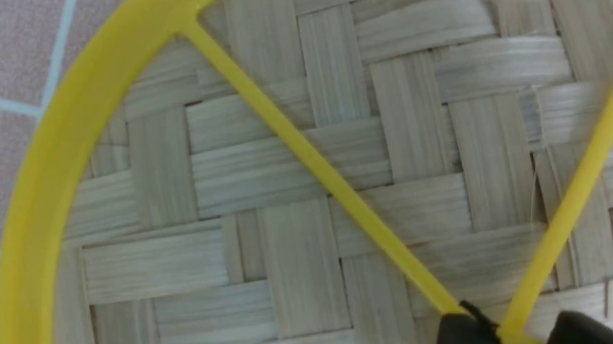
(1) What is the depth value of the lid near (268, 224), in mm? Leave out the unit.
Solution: 143
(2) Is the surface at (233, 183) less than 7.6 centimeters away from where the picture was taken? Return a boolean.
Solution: False
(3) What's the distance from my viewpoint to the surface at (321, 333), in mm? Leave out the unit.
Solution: 138
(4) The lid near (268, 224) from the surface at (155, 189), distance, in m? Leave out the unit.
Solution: 0.03
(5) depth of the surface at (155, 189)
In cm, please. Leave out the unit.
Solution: 15
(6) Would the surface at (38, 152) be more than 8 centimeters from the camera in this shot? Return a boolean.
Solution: True
